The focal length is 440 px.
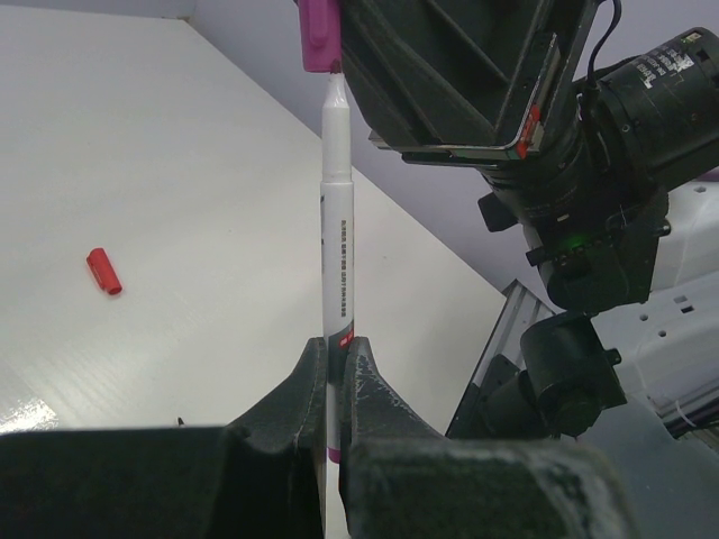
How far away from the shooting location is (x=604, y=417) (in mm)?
583

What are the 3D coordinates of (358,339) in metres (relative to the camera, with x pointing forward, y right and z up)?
(0.138, -0.002, -0.021)

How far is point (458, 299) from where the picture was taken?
1.944ft

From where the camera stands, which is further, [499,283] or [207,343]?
[499,283]

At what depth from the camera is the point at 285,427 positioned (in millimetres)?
78

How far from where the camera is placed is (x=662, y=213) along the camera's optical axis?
250 millimetres

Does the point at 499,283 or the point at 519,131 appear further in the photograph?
the point at 499,283

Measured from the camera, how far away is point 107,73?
0.531 m

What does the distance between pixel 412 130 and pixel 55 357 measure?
28.2 centimetres

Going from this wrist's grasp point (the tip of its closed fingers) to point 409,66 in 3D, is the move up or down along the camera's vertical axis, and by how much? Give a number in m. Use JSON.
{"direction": "up", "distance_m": 0.089}

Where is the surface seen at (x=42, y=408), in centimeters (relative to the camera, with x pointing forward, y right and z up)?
(26.8, -20.1, -8.4)

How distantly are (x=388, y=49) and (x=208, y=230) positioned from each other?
0.353m

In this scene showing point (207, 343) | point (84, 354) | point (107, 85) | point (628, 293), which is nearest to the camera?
point (628, 293)

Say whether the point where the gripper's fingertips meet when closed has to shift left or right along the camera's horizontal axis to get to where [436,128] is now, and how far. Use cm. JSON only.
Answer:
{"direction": "right", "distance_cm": 3.4}

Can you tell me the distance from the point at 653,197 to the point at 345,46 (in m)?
0.201

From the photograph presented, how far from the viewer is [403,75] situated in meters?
0.139

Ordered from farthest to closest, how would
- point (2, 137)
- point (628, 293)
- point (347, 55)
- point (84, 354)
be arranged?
point (2, 137), point (84, 354), point (628, 293), point (347, 55)

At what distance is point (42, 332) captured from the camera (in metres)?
0.297

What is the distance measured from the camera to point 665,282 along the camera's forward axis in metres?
0.282

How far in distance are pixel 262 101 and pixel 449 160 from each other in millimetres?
584

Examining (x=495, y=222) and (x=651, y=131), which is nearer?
(x=651, y=131)

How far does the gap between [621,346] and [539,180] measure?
201mm

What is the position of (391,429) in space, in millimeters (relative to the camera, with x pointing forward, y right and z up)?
(76, 5, -27)

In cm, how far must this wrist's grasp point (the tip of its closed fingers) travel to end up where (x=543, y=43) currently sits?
13.5

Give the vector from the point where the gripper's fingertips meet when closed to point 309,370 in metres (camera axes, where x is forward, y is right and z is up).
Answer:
(-0.037, -0.006, 0.000)

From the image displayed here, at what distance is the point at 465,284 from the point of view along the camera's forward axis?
0.629 metres

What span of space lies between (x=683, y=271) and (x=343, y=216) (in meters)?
0.261
